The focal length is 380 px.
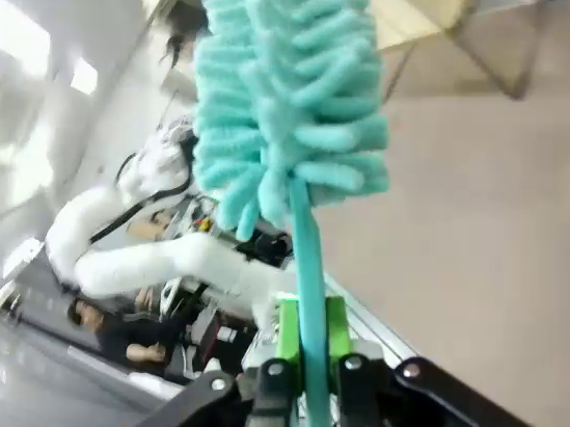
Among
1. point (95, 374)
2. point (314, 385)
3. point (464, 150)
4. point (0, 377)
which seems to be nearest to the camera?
point (314, 385)

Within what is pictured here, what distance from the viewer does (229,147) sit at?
15.2 centimetres

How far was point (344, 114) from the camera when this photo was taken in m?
0.141

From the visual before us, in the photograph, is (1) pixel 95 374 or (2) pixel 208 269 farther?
(1) pixel 95 374

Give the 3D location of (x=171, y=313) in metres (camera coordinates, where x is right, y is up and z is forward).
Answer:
(-0.746, -0.662, 2.370)

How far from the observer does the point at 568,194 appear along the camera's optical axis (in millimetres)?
337

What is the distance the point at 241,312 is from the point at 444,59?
2.042 meters

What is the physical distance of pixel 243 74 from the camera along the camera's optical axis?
139mm

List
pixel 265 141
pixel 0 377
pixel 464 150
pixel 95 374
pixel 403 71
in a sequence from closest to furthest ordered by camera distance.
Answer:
pixel 265 141, pixel 464 150, pixel 403 71, pixel 0 377, pixel 95 374

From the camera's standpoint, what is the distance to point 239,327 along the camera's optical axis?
223.0 cm

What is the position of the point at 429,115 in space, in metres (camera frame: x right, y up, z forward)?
(0.261, 0.175, 0.633)

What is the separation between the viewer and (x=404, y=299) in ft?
1.693

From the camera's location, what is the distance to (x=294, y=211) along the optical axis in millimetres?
141

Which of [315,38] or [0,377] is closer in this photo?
[315,38]

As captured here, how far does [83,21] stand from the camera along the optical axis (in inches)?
115.76

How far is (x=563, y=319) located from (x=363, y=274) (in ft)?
1.199

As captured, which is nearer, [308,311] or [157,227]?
[308,311]

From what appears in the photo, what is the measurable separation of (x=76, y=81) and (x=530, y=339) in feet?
14.761

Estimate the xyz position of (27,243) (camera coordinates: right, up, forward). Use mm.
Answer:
(-3376, -392, 4165)

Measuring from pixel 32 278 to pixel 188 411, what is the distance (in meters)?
4.912

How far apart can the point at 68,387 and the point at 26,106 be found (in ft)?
8.529

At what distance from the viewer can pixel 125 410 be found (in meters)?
3.026

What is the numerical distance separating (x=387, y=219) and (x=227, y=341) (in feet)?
5.691
